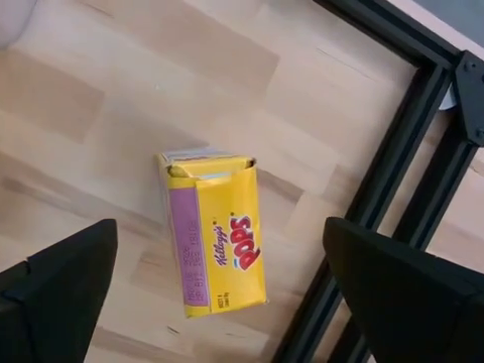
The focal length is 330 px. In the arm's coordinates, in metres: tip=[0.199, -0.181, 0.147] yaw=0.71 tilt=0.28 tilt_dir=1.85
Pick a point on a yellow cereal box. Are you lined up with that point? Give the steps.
Yellow cereal box: at (207, 175)
Spot straight below the gripper: (213, 217)
Error right in the picture ≈ -0.003 m
Error up in the picture ≈ 0.018 m
Picture right, in the arm's axes = (cos(yaw), sin(yaw)) = (cos(0.71), sin(0.71)) = (0.758, 0.652)
Picture up, in the arm's axes = (-sin(yaw), cos(yaw)) = (-0.652, 0.758)
Move = error right × picture right + error up × picture up = -0.003 × (0.758, 0.652) + 0.018 × (-0.652, 0.758) = (-0.014, 0.012) m
Target = tip + move = (0.199, -0.181) + (-0.014, 0.012) = (0.185, -0.169) m
Length of the move = √((-0.014)² + 0.012²) = 0.018 m
Lined up (within 0.02 m)? 0.018 < 0.02, so yes
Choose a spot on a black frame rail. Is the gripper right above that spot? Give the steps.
Black frame rail: at (449, 66)
Spot straight below the gripper: (213, 217)
Error right in the picture ≈ 0.217 m
Error up in the picture ≈ 0.098 m
Picture right, in the arm's axes = (cos(yaw), sin(yaw)) = (cos(0.71), sin(0.71)) = (0.758, 0.652)
Picture up, in the arm's axes = (-sin(yaw), cos(yaw)) = (-0.652, 0.758)
Move = error right × picture right + error up × picture up = 0.217 × (0.758, 0.652) + 0.098 × (-0.652, 0.758) = (0.101, 0.216) m
Target = tip + move = (0.199, -0.181) + (0.101, 0.216) = (0.300, 0.035) m
Length of the move = √(0.101² + 0.216²) = 0.238 m
Lined up (within 0.02 m)? 0.238 ≥ 0.02, so no
